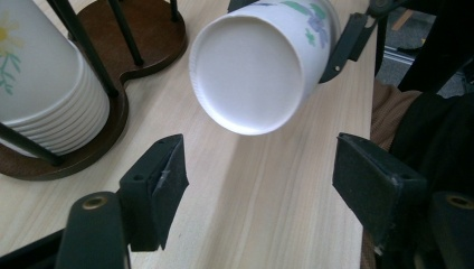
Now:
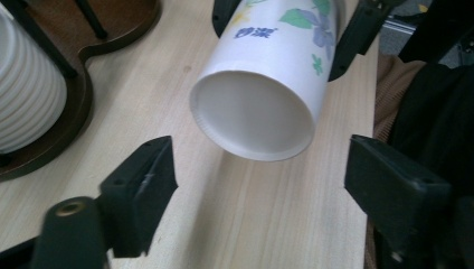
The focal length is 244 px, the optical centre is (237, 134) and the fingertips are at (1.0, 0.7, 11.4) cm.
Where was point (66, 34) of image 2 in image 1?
[111, 61]
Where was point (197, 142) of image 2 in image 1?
[214, 154]
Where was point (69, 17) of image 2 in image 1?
[114, 48]
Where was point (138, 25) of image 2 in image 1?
[168, 55]
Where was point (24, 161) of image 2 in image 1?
[73, 163]
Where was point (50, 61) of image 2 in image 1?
[101, 82]
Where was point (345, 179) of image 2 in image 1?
[333, 177]
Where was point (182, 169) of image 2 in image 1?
[201, 176]
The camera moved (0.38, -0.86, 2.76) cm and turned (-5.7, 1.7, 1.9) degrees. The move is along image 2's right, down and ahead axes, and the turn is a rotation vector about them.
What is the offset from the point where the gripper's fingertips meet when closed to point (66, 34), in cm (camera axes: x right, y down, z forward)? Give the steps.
Match in image 1: (111, 61)
Lens distortion: small
Corrected for the turn = (111, 61) rotated by (5.7, -1.7, -1.9) degrees = (94, 37)
Parallax in x = 94 − 66 = 28 px
Pixels from centre = 94 − 237 = -143 px
Depth = (focal length × move right − pixels from centre × move ahead) / parallax = (244 × 0.38 − (-143) × 2.76) / 28 = (92.72 − (-394.68)) / 28 = 487.4 / 28 = 17.4 cm
Right of the camera ≈ -12.4 cm
Down from the camera ≈ -7.3 cm
From the fingertips = (right, down, depth) − fingertips = (-12.4, -7.3, 17.4) − (1.0, 0.7, 11.4) = (-13.4, -8.0, 6.0) cm
Is that point where the fingertips would close? no
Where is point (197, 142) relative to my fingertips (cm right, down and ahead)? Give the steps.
Match in image 1: (214, 154)
Lens distortion: small, but the shift is too small to rely on once the turn is undone
Depth ≈ 16.6 cm
Right of the camera = (x − centre x) × depth / focal length = (197 − 237) × 16.6 / 244 = -2.7 cm
Down from the camera = (y − centre y) × depth / focal length = (142 − 134) × 16.6 / 244 = 0.5 cm
From the fingertips = (right, down, depth) − fingertips = (-2.7, 0.5, 16.6) − (1.0, 0.7, 11.4) = (-3.7, -0.2, 5.2) cm
Is that point where the fingertips would close? no
